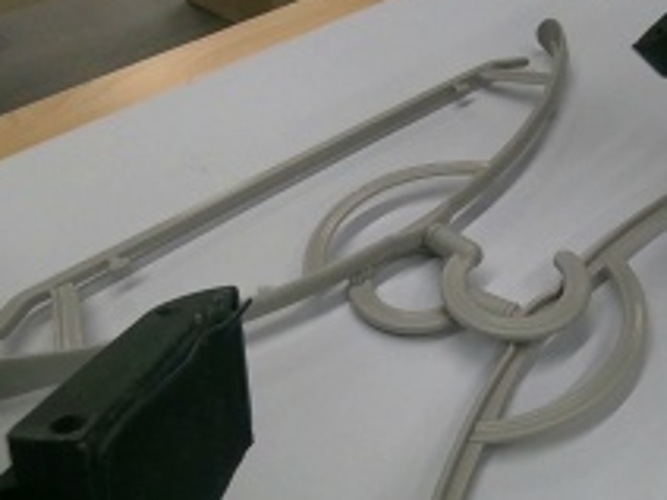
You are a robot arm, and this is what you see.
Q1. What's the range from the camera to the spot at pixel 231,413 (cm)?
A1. 9.5

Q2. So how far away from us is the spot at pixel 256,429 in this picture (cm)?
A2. 26.4

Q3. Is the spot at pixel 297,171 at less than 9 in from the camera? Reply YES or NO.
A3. NO

